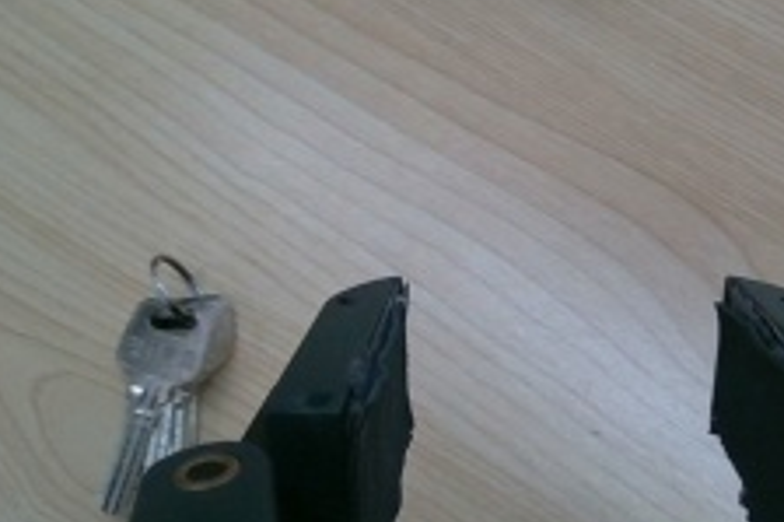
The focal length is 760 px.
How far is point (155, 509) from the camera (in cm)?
6.3
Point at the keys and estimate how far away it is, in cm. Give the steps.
Pixel: (166, 376)
Endpoints: (108, 512), (199, 292)
Span in the image = √((199 − 108)² + (512 − 292)²) = 238 px
Real span ≈ 5.7 cm
Depth = focal length × real span ÷ span in the image = 760 × 5.7 ÷ 238 = 18.2 cm
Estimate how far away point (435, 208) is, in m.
0.205
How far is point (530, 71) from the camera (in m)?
0.219
